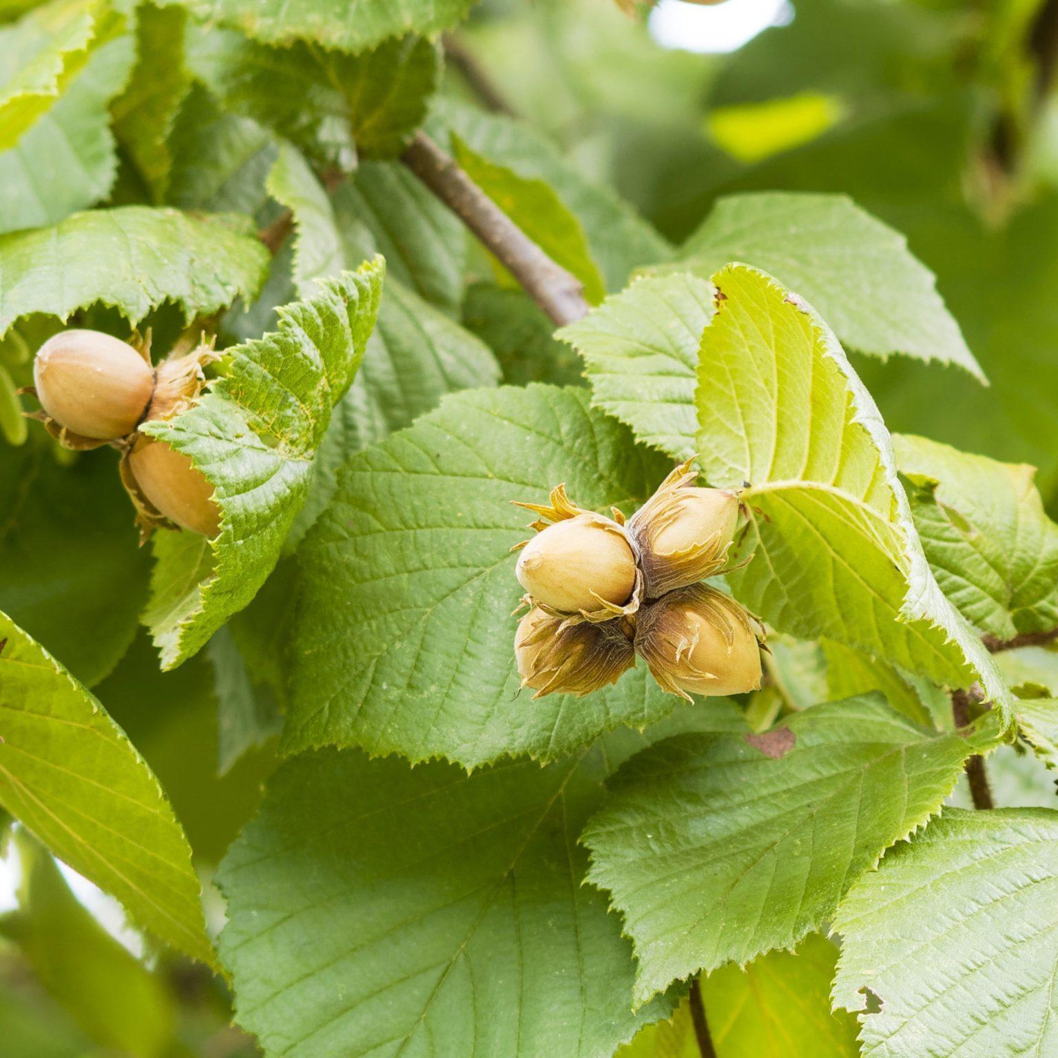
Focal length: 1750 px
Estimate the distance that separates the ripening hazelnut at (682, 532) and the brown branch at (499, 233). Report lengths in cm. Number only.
14.3
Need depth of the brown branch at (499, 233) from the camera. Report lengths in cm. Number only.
38.5
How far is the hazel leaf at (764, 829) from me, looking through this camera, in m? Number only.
0.293
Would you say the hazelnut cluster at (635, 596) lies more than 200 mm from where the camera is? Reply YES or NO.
YES
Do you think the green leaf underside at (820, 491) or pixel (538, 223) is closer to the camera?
green leaf underside at (820, 491)
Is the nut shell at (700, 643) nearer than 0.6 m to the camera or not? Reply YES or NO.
YES
